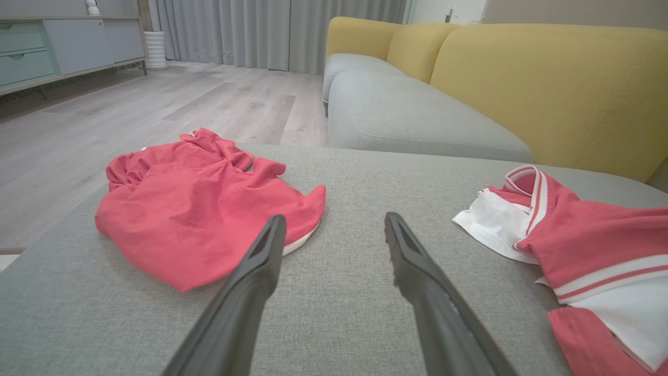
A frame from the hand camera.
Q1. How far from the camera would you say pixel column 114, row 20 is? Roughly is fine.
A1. The camera sees pixel column 114, row 20 at a depth of 1957 millimetres.

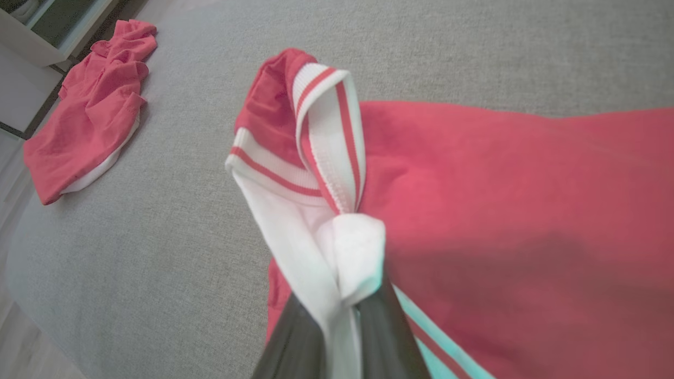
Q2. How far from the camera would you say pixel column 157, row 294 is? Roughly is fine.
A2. The camera sees pixel column 157, row 294 at a depth of 189 millimetres.

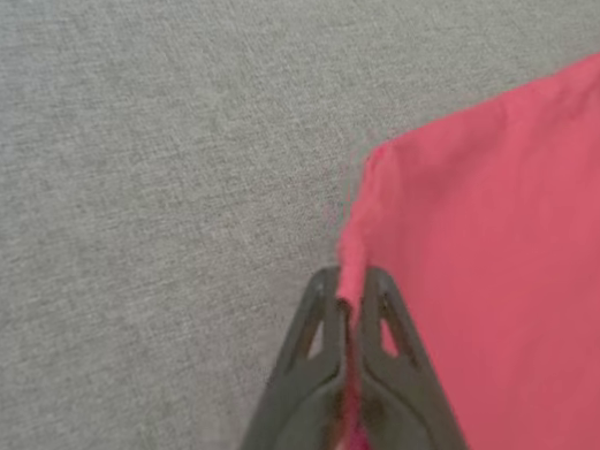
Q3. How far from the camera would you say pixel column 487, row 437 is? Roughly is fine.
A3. The camera sees pixel column 487, row 437 at a depth of 162 millimetres.

